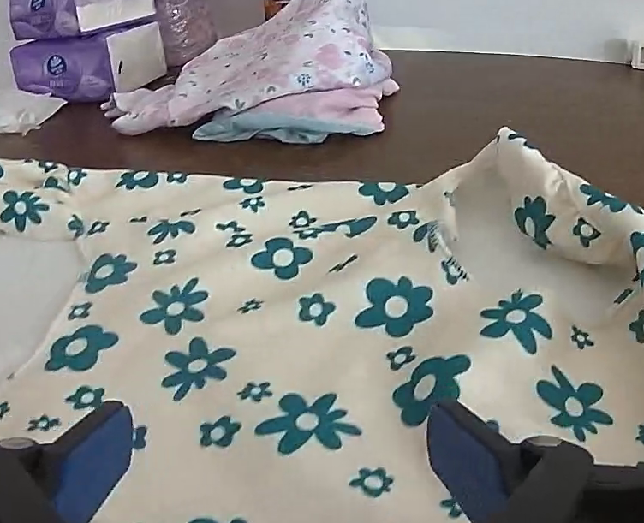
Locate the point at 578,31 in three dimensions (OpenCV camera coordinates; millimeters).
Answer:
(291, -256, 646)

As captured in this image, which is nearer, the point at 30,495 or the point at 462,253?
the point at 30,495

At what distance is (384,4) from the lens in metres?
0.703

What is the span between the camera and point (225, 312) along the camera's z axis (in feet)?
0.900

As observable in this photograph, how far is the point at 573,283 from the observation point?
269 millimetres

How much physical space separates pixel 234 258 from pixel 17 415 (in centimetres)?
12.8

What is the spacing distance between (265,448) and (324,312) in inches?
2.98

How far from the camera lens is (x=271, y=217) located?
1.115ft

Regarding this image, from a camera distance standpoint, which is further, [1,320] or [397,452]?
[1,320]

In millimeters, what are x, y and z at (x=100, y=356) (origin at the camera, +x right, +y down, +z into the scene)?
(-91, 39, 251)

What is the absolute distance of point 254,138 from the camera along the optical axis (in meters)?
0.469

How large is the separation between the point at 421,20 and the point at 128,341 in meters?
0.574

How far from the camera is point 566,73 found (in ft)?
1.955

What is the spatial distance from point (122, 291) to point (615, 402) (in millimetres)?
218

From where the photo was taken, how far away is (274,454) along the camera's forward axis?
202 millimetres

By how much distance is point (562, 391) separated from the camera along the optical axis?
0.694 feet

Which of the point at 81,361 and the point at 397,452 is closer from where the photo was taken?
the point at 397,452

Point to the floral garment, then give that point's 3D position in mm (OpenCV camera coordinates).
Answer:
(309, 329), at (-5, 27, 259)
